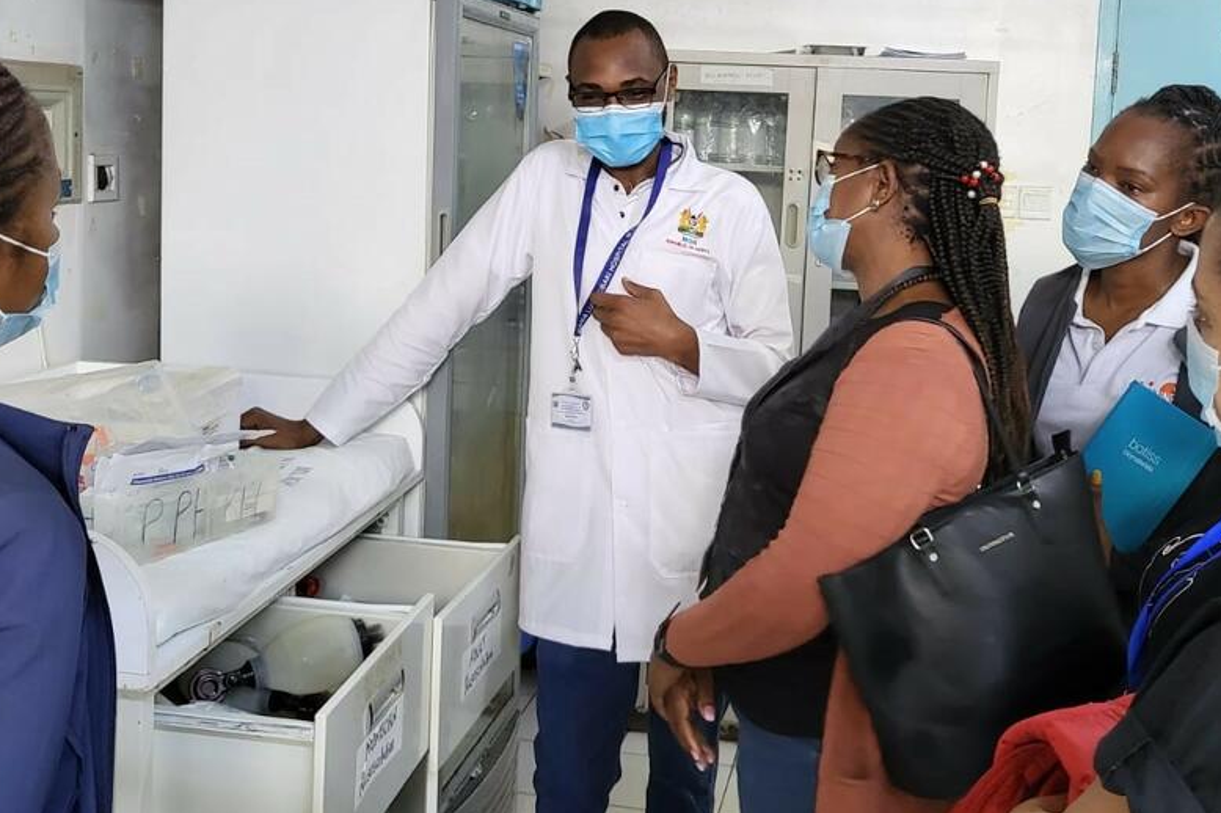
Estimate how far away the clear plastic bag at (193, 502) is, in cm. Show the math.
Edge pixels: (82, 505), (279, 487)
Actual size ≈ 26.7 cm
Size in the image = sqrt((279 - 82)^2 + (505 - 487)^2) = 198 px
Focal length ≈ 1280 px
Depth = focal length * actual size / size in the image = 1280 * 26.7 / 198 = 172.6 cm
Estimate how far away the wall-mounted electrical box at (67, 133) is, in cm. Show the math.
Edge pixels: (19, 59), (78, 203)
Actual size ≈ 28.7 cm
Size in the image = sqrt((78 - 19)^2 + (203 - 59)^2) = 156 px
Depth = focal length * actual size / size in the image = 1280 * 28.7 / 156 = 235.5 cm
